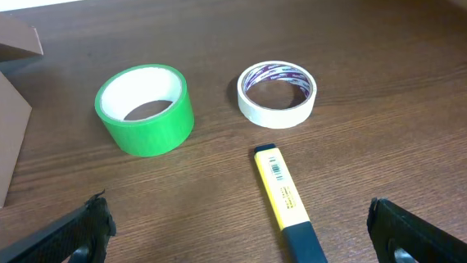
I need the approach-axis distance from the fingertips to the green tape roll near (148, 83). 21.5 centimeters
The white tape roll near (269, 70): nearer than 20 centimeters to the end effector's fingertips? No
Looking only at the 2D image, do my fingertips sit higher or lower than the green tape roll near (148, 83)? Lower
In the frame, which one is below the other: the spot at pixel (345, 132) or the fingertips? The fingertips
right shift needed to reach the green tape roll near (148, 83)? No
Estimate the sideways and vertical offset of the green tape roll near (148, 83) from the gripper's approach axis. Left by 10.6 centimeters / down by 2.1 centimeters
